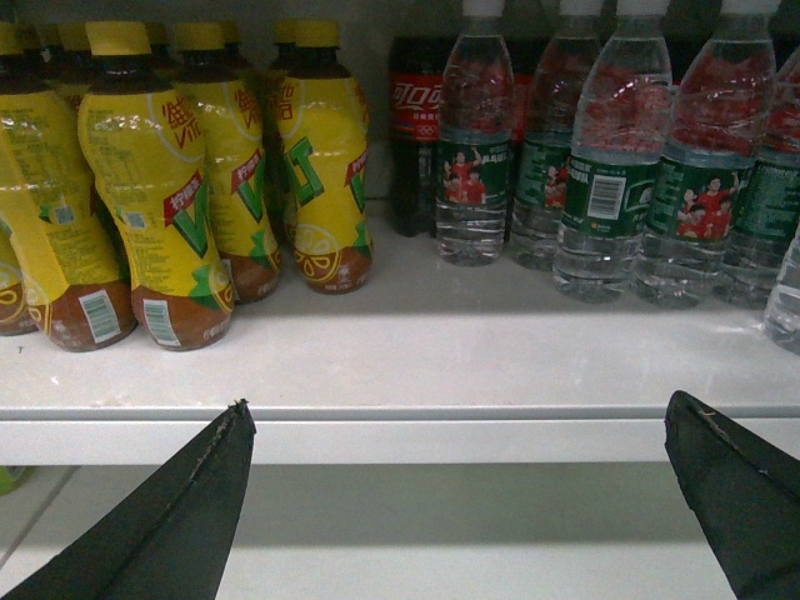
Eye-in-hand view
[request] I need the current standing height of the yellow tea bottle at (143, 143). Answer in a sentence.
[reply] As it sits, the yellow tea bottle at (143, 143) is 202 millimeters tall.
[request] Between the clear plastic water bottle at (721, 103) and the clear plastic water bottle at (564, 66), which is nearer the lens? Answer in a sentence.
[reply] Looking at the clear plastic water bottle at (564, 66) and the clear plastic water bottle at (721, 103), the camera sits closer to the clear plastic water bottle at (721, 103).
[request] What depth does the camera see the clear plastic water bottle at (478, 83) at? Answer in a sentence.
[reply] The image puts the clear plastic water bottle at (478, 83) at a depth of 403 millimeters.
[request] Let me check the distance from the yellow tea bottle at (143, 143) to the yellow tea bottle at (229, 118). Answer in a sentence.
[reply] The straight-line distance between the yellow tea bottle at (143, 143) and the yellow tea bottle at (229, 118) is 75 millimeters.
